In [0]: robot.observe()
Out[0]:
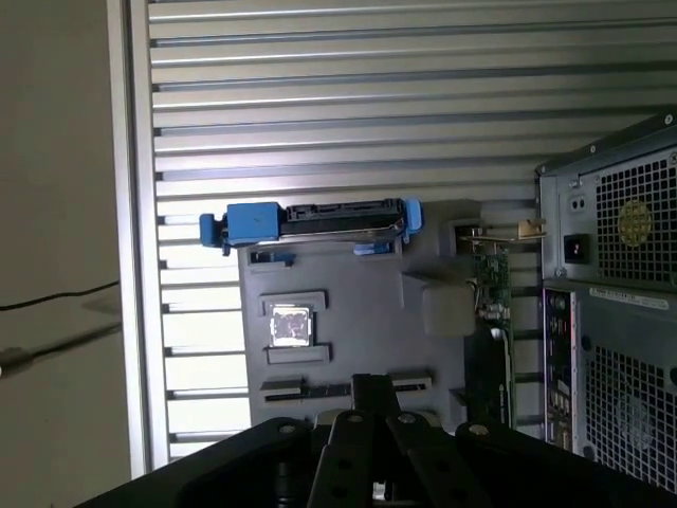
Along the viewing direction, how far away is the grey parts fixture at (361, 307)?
14.5 inches.
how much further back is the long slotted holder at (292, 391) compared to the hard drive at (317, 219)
5.0 inches.
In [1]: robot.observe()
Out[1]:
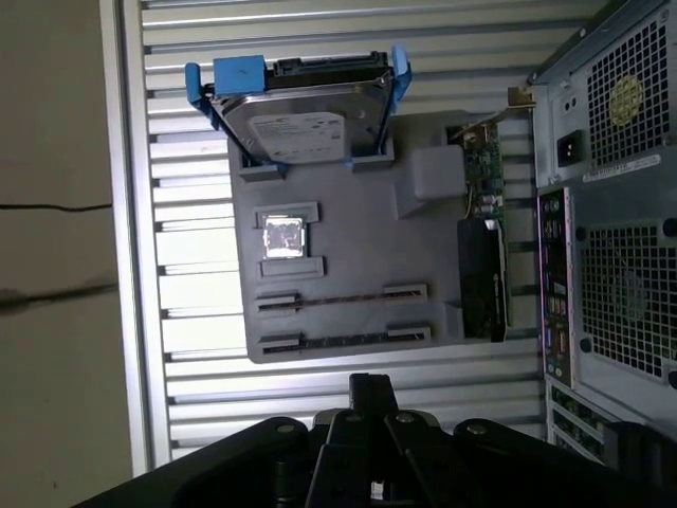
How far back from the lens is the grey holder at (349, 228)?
14.5 inches.
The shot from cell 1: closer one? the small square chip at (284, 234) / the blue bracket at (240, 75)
The blue bracket.
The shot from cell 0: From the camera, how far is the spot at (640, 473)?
10.0 inches.
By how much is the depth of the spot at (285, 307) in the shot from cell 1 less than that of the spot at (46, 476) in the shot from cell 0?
33.3 inches.
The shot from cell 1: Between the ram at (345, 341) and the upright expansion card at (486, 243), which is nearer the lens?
The upright expansion card.
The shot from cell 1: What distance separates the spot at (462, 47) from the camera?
14.6 inches.
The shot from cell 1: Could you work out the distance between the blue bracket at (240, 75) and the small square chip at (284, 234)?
6.3 inches.
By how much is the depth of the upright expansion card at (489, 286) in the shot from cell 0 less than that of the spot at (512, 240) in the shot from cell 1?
2.6 inches.
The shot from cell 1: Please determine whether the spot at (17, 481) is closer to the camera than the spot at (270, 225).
No.
